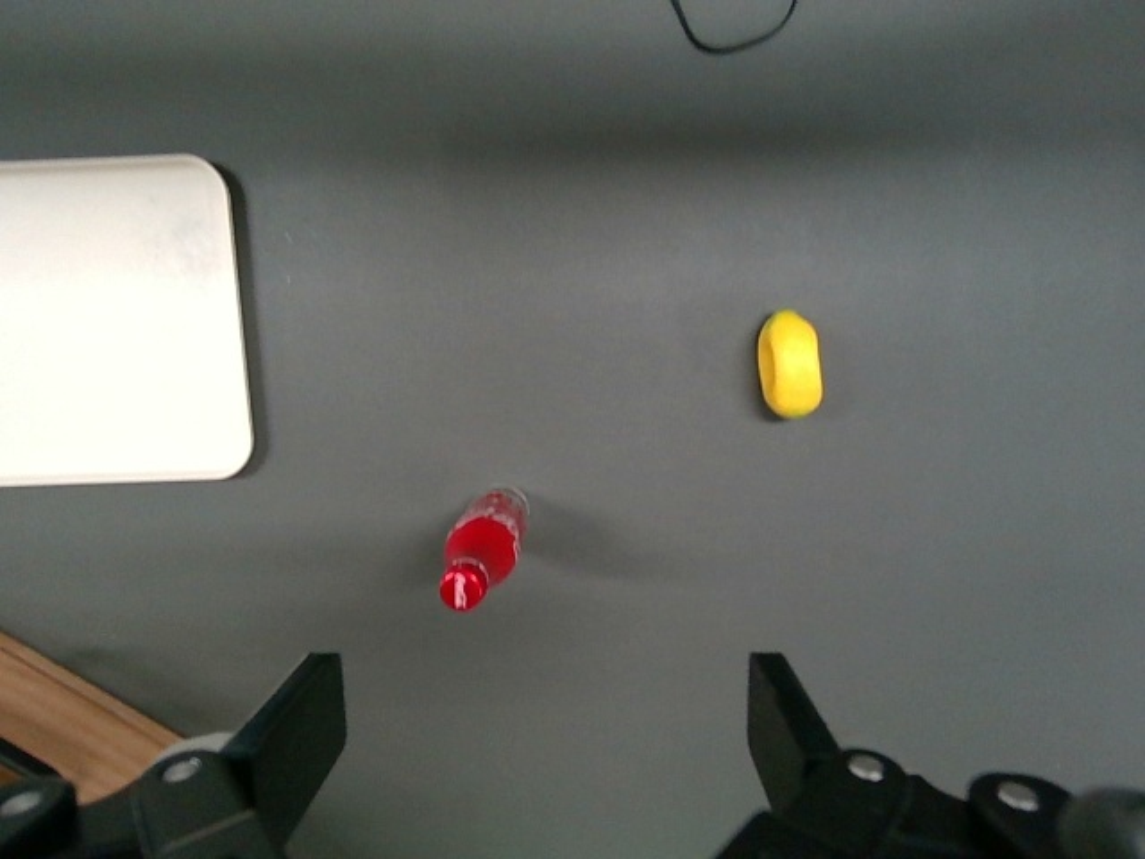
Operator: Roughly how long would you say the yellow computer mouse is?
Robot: 8.8 centimeters.
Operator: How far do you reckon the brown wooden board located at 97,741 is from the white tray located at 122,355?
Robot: 33.0 centimeters.
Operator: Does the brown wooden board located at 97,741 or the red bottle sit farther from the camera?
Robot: The brown wooden board.
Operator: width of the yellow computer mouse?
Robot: 4.8 centimeters.
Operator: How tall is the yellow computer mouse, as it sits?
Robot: 5.1 centimeters.
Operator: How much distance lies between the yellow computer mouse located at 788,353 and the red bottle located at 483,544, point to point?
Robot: 27.4 centimeters.
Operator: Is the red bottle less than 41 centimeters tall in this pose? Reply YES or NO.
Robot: YES.
